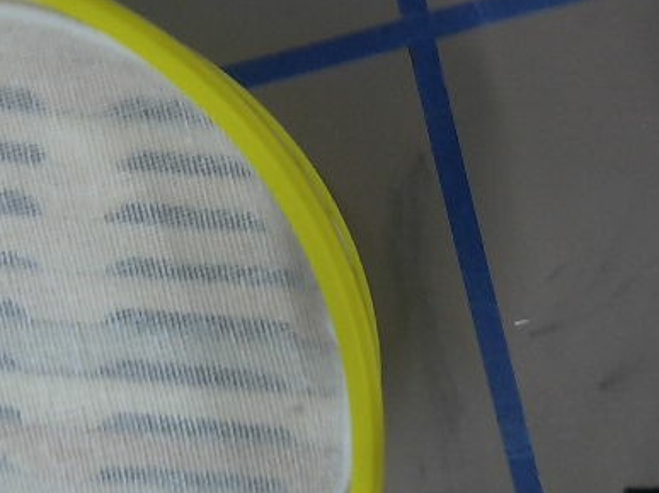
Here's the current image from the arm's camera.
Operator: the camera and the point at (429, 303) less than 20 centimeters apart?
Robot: No
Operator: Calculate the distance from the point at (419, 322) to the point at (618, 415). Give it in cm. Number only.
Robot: 8.5
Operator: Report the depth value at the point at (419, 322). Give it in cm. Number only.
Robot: 30.8
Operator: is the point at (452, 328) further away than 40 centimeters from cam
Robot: No
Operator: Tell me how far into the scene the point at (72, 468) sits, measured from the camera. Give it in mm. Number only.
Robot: 237
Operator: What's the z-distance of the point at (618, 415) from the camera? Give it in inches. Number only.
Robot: 12.1
